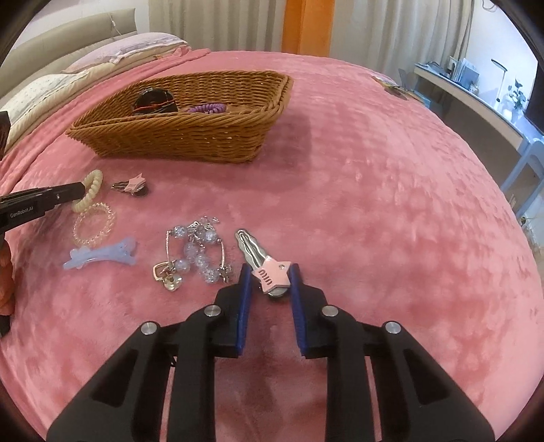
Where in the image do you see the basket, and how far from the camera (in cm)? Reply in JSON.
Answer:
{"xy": [177, 133], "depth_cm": 15.9}

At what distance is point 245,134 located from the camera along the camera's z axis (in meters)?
0.156

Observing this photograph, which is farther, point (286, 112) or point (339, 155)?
point (286, 112)

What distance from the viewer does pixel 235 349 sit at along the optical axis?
0.211ft

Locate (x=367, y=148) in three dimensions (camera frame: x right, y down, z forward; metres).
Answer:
(0.123, -0.093, 0.235)

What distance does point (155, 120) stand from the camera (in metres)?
0.140

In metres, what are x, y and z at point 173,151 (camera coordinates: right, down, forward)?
(-0.099, -0.071, 0.189)

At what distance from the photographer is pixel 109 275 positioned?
0.373ft

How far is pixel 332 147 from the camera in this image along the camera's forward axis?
0.227m

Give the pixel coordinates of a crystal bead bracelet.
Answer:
(197,255)

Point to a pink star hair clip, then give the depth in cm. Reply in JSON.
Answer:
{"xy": [272, 272], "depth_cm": 11.7}

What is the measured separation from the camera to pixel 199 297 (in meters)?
0.113

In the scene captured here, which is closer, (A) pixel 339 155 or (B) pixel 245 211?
(B) pixel 245 211

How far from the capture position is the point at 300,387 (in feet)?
0.274

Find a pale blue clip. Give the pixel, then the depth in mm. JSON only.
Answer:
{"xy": [100, 258], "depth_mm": 120}

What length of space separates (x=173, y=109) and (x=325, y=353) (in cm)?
27.6

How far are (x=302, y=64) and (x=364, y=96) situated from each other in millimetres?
417

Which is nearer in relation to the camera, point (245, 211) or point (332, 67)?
point (245, 211)

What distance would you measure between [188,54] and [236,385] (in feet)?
4.694

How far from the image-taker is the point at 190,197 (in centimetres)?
16.6

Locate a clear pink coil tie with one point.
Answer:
(93, 224)

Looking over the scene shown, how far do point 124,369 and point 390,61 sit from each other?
2230mm
